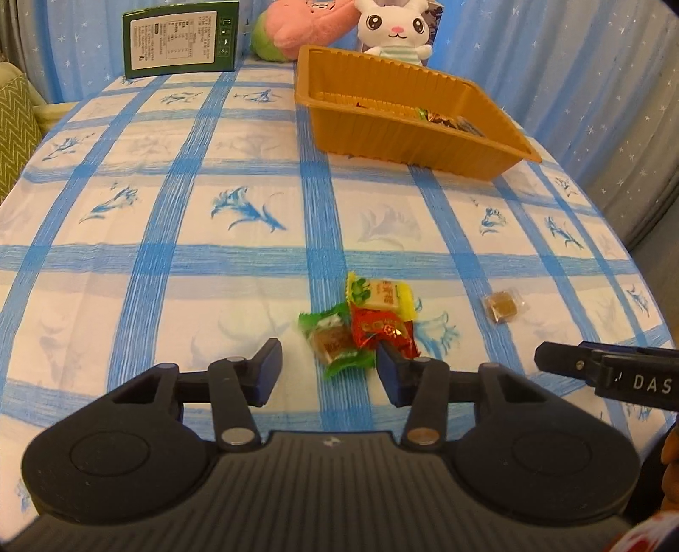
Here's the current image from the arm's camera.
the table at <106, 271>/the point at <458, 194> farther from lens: point at <458, 194>
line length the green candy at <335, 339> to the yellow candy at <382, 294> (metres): 0.05
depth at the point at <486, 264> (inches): 10
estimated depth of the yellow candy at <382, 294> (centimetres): 20
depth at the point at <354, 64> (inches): 15
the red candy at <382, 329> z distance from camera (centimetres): 17
